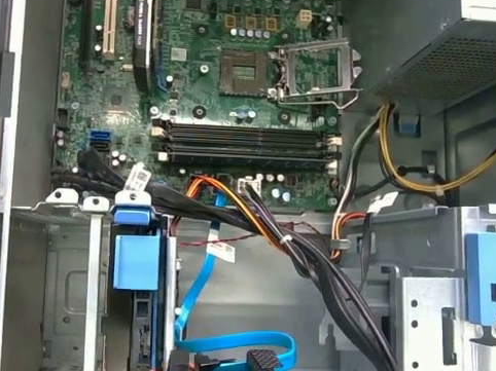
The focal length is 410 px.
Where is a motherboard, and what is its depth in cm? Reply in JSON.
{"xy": [207, 67], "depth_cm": 35.4}
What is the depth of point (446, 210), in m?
0.221
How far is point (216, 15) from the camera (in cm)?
36.1
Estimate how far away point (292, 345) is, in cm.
20.5
